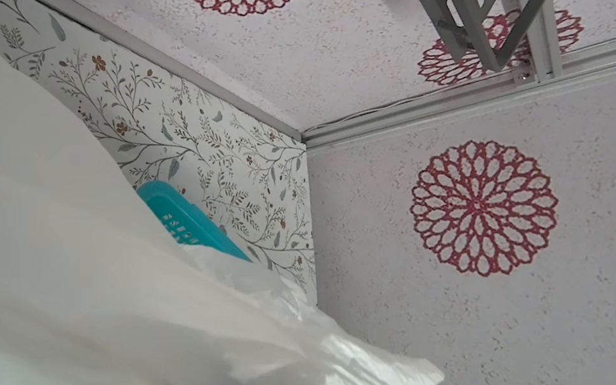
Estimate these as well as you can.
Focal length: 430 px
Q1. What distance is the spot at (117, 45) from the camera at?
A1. 46.5cm

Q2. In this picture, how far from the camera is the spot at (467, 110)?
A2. 79.8cm

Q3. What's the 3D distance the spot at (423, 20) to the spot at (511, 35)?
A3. 15.0cm

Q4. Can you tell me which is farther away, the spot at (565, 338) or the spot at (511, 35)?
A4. The spot at (565, 338)

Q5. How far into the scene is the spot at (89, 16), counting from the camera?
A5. 43.9cm

